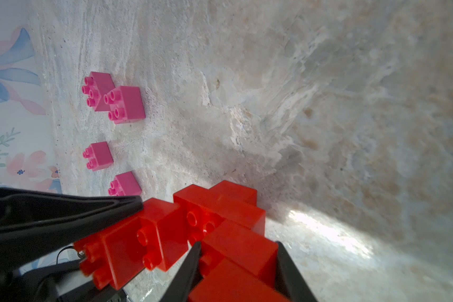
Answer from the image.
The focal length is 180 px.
(1) If the square pink studded plastic brick at (124, 185) were slid right in the camera's view with the gripper held still, would the two get closer?
Solution: yes
(2) Suppose a robot drags the square pink studded plastic brick at (124, 185) a little to the left. Relative to the image, is that away from the centre or toward the centre?
Solution: away from the centre
